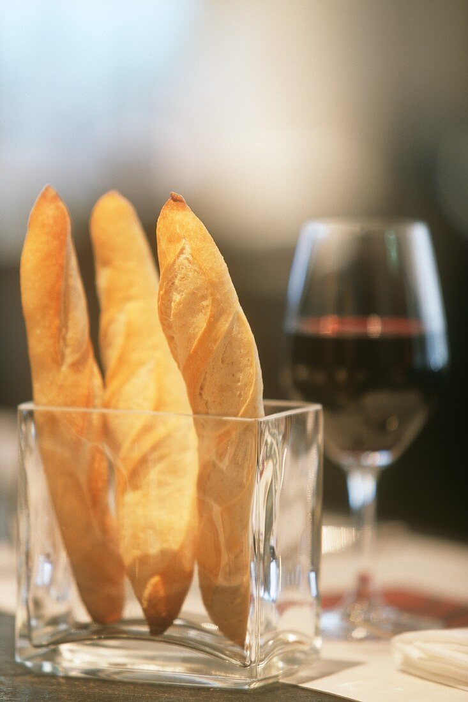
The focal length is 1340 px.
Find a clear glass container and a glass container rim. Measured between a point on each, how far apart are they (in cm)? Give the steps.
Clear glass container: at (189, 570), depth ≈ 52.2 cm
Glass container rim: at (283, 404), depth ≈ 55.8 cm
Difference in the image plane ≈ 7.4 cm
Depth difference = 55.8 − 52.2 = 3.6 cm
Total distance = √(difference in the image plane² + depth difference²) = √(7.4² + 3.6²) = 8.2 cm
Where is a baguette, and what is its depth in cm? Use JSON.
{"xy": [213, 393], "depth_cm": 51.4}
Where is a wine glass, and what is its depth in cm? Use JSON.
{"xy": [367, 371], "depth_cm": 67.8}
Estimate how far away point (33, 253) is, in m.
0.529
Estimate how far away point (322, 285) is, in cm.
69.4
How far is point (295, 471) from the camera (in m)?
0.544
